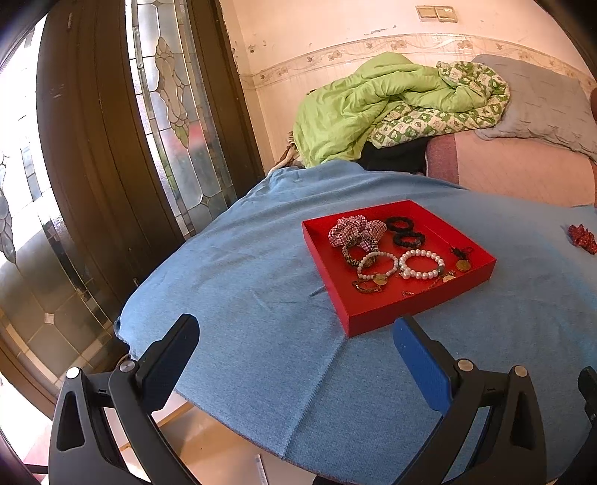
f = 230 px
Q1. Point (362, 299) is how far from the camera?
a: 513 mm
b: 274 mm
A1. b

Q2. Let me know how far beyond point (323, 369) point (471, 147) sits along the viewing direction.
a: 178 mm
b: 105 mm
c: 509 mm
d: 301 mm
A2. d

Q3. Distance from point (149, 220) to point (381, 192)?
a: 430 mm
b: 808 mm
A3. b

Q4. From the camera's point of view, which is nearer: point (381, 192) or point (186, 207)?
a: point (381, 192)
b: point (186, 207)
A4. a

Q5. Work out how far point (318, 284) is from the camera's viewpoint.
a: 190 mm
b: 314 mm
A5. b

Q6. What is the depth value of point (149, 220)?
a: 366 mm
b: 743 mm
A6. b

Q7. How far apart, point to point, are point (362, 299) and point (471, 147)?
a: 636 mm
b: 1352 mm
A7. a

Q8. I'd like to know the distance between point (323, 369) and point (186, 207).
a: 644 mm
b: 1282 mm
c: 909 mm
d: 1809 mm
A8. c

